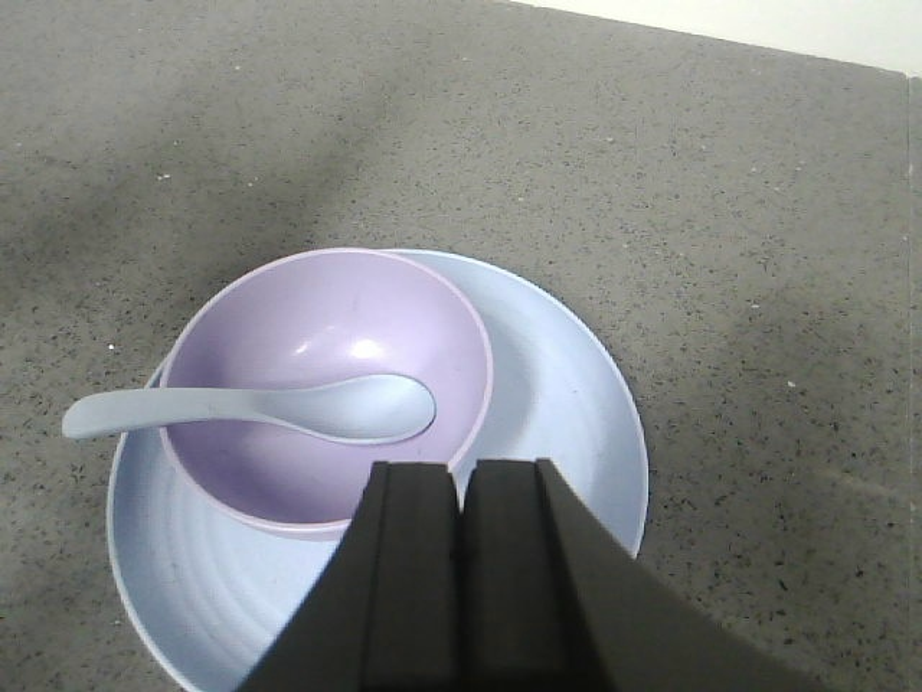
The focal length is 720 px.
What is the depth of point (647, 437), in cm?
33.7
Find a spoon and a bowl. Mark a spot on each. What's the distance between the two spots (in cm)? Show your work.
Spoon: pixel (372, 410), depth ≈ 33.9 cm
Bowl: pixel (321, 316), depth ≈ 34.6 cm
Difference across the image ≈ 5.1 cm
Depth difference = 34.6 − 33.9 = 0.7 cm
Total distance = √(difference across the image² + depth difference²) = √(5.1² + 0.7²) = 5.1 cm
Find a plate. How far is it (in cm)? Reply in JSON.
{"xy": [209, 584], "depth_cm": 28.8}
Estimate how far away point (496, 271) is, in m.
0.362
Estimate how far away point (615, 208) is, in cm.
43.1
